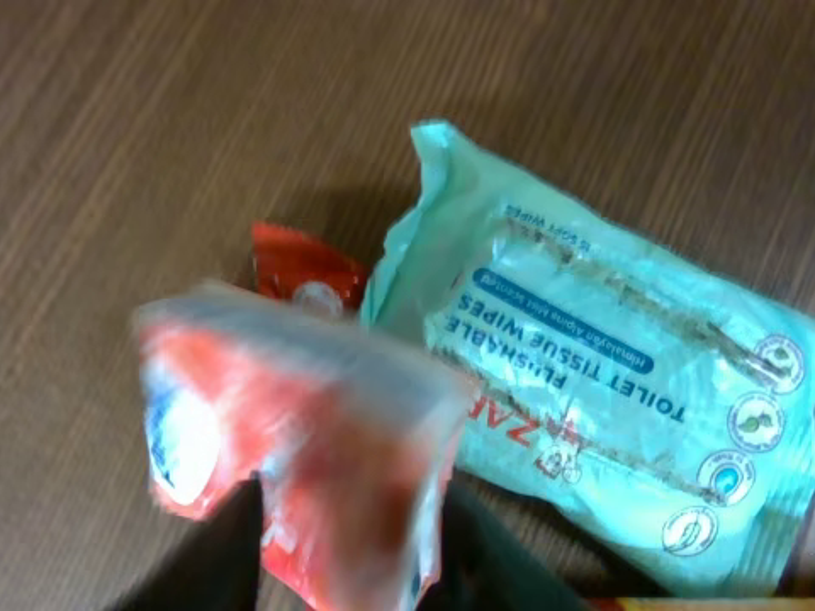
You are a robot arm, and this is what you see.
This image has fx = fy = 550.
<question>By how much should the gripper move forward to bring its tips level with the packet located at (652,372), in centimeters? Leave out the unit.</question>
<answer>4</answer>
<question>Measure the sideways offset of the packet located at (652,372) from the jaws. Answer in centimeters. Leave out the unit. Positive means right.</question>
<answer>7</answer>
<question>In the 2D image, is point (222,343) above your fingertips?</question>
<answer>yes</answer>
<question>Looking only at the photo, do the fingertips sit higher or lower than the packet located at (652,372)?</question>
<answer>lower</answer>
